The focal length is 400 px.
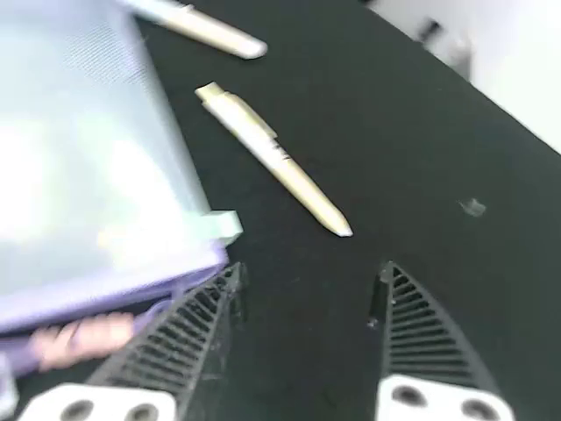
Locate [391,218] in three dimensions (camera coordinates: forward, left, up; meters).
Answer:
(0.327, -0.096, -0.010)

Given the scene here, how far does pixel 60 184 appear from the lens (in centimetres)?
23.9

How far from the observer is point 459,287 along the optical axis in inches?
12.95

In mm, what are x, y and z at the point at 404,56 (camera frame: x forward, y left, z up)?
(424, -138, 160)

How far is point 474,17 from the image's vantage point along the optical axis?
4.368 feet

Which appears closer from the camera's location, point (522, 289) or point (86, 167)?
point (86, 167)

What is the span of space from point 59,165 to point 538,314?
403mm

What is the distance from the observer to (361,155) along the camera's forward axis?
1.120ft

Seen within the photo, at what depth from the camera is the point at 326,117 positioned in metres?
0.34

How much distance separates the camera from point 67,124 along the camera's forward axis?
25.5cm

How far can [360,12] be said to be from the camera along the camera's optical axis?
0.42 metres

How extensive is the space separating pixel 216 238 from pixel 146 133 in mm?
88

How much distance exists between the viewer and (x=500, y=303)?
34.1 centimetres

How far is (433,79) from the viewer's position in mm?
429

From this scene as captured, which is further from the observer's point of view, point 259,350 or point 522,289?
point 522,289

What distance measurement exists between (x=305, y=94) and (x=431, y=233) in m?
0.16

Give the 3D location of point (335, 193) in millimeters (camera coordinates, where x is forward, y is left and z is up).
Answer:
(313, -48, 11)

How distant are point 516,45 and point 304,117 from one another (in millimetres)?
991

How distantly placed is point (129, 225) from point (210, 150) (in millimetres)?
78

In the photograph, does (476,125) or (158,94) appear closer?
(158,94)

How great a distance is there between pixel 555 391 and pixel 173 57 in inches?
16.19
